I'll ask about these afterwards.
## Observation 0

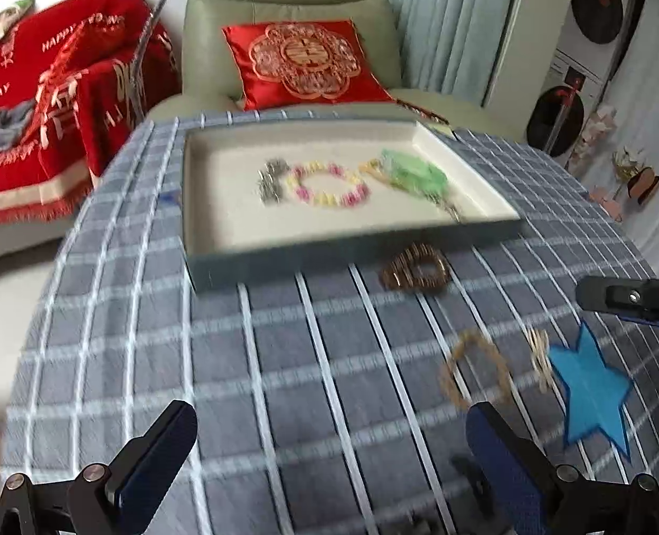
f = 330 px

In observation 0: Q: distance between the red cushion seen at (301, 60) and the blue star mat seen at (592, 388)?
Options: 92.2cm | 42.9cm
92.2cm
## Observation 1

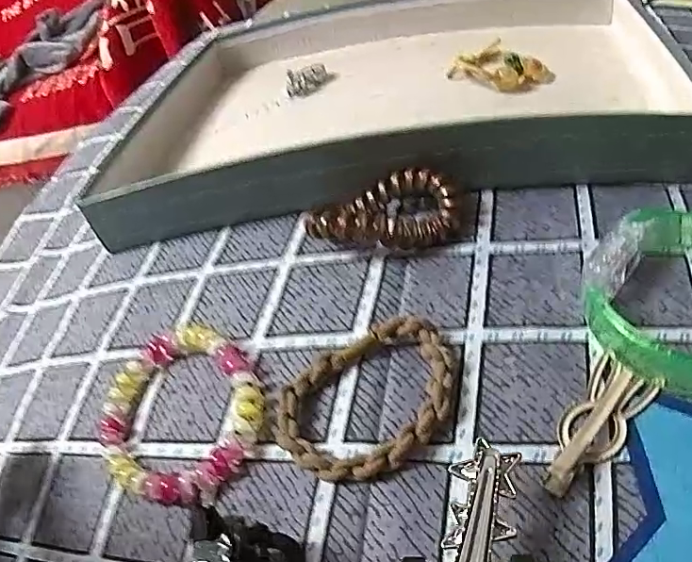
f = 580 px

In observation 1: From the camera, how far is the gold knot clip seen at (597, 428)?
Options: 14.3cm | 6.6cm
14.3cm
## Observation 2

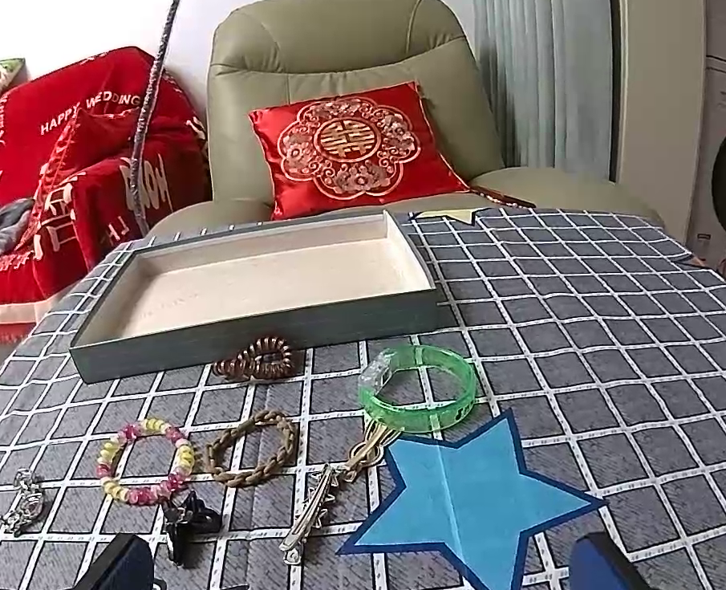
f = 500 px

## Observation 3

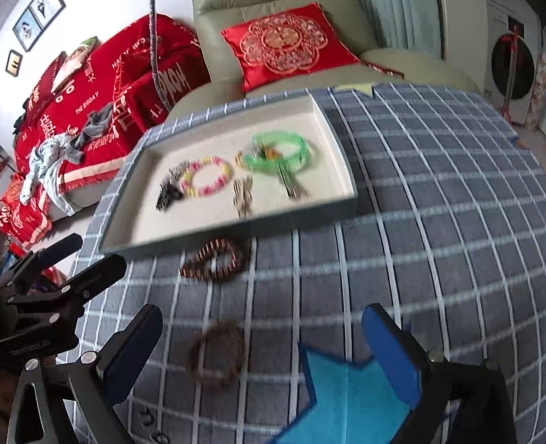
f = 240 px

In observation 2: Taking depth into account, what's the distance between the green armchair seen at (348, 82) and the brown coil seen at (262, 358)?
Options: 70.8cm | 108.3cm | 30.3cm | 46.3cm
108.3cm
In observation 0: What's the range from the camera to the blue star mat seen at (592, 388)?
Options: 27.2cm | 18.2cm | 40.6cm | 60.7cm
18.2cm
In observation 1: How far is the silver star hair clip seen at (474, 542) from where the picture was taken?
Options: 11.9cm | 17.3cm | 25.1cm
11.9cm
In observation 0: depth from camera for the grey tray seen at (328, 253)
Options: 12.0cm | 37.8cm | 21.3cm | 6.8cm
21.3cm
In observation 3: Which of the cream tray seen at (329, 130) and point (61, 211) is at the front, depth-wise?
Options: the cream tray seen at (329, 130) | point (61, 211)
the cream tray seen at (329, 130)
